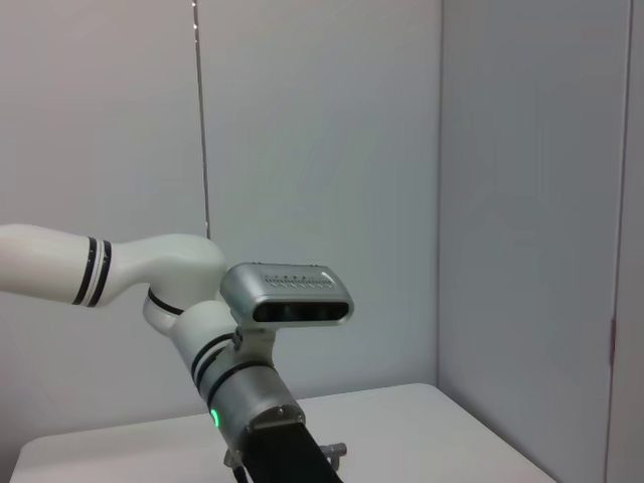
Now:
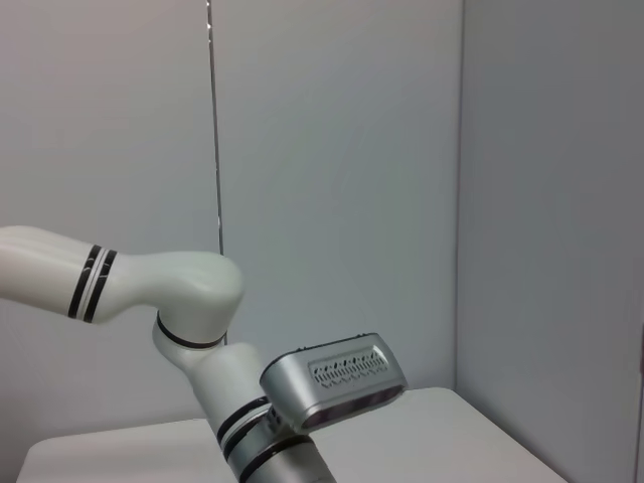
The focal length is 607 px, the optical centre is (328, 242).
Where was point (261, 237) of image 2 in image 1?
[248, 237]
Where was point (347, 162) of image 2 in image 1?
[332, 164]
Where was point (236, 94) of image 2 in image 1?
[224, 97]
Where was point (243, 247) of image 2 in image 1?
[230, 246]
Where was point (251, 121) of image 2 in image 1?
[237, 124]
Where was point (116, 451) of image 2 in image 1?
[106, 445]
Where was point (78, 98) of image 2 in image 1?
[69, 101]
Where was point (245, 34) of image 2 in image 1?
[231, 40]
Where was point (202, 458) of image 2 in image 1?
[191, 451]
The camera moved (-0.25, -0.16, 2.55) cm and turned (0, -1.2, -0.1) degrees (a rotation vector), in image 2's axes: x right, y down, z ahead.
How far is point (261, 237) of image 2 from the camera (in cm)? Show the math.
Match in image 1: (248, 237)
Lens distortion: small
With the camera's turn undone = (248, 237) rotated by (0, 1.2, 0.1) degrees = (261, 237)
Disparity in x = 261 - 261 = 0 px, too small to triangulate
Depth by eye ≈ 84.2 cm
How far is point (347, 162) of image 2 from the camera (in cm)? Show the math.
Match in image 1: (332, 164)
Lens distortion: small
With the camera's turn undone = (332, 164) rotated by (0, 1.2, 0.1) degrees = (345, 164)
Disparity in x = 345 - 347 = -2 px, too small to triangulate
Depth by eye ≈ 85.9 cm
